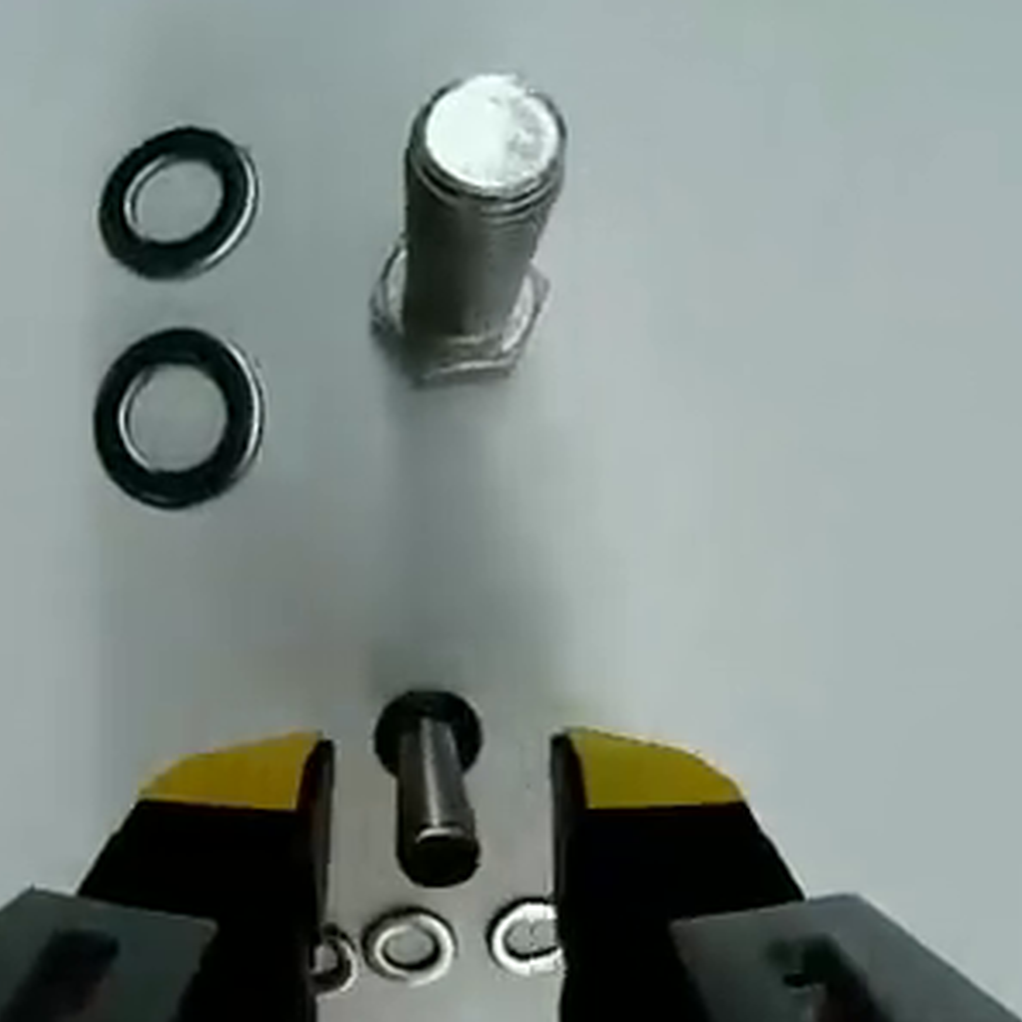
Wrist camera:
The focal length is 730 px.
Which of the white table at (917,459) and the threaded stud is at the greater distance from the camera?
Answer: white table
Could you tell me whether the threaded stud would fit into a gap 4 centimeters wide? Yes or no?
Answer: yes
